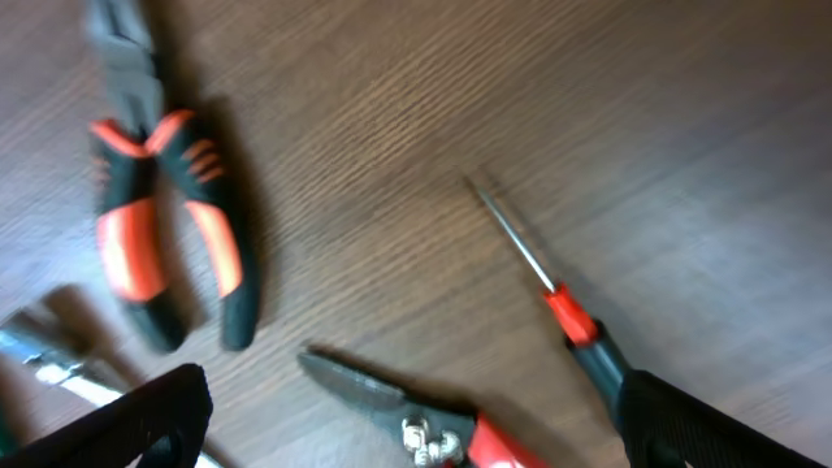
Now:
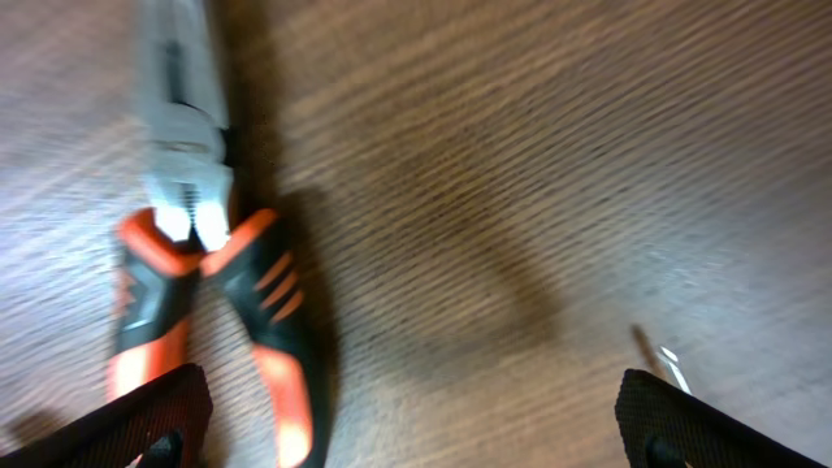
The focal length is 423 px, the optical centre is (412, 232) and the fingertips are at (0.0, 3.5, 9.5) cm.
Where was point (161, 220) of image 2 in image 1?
[119, 121]
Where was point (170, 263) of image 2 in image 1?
[129, 147]
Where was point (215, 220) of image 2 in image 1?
[154, 117]
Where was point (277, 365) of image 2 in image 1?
[206, 213]
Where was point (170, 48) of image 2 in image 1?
[109, 5]
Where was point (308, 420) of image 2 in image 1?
[235, 256]
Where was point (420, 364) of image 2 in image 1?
[318, 221]
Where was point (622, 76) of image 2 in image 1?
out of view
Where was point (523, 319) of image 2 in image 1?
[383, 178]
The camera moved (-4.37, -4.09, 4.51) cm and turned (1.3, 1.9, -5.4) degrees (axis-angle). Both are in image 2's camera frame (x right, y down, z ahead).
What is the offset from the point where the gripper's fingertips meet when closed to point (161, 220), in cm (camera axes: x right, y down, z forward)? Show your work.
Same point in image 1: (119, 121)
Lens distortion: small
Without the rotation = (119, 121) rotated by (-1.3, -1.9, 5.4) degrees = (111, 101)
Parallax in y = 101 - 220 = -119 px
Pixels from centre = 101 - 232 = -131 px
Depth = (focal length × move down - pixels from centre × move ahead) / parallax = (423 × (-4.09) - (-131) × 4.51) / (-119) = (-1730.07 - (-590.81)) / (-119) = -1139.26 / (-119) = 9.6 cm
Right of the camera = (x - centre x) × depth / focal length = (161 - 412) × 9.6 / 423 = -5.7 cm
Down from the camera = (y - centre y) × depth / focal length = (220 - 232) × 9.6 / 423 = -0.3 cm
From the fingertips = (right, down, depth) - fingertips = (-5.7, -0.3, 9.6) - (0.0, 3.5, 9.5) = (-5.7, -3.8, 0.1) cm
Would closing now pinch that exact spot? no
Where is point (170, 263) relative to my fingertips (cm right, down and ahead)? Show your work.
Same point in image 1: (129, 147)
Lens distortion: small
Without the rotation = (129, 147) rotated by (-1.3, -1.9, 5.4) degrees = (119, 128)
Parallax in y = 128 - 263 = -135 px
Pixels from centre = 128 - 232 = -104 px
Depth = (focal length × move down - pixels from centre × move ahead) / parallax = (423 × (-4.09) - (-104) × 4.51) / (-135) = (-1730.07 - (-469.04)) / (-135) = -1261.03 / (-135) = 9.3 cm
Right of the camera = (x - centre x) × depth / focal length = (170 - 412) × 9.3 / 423 = -5.3 cm
Down from the camera = (y - centre y) × depth / focal length = (263 - 232) × 9.3 / 423 = 0.7 cm
From the fingertips = (right, down, depth) - fingertips = (-5.3, 0.7, 9.3) - (0.0, 3.5, 9.5) = (-5.3, -2.8, -0.2) cm
Would closing now pinch that exact spot? no
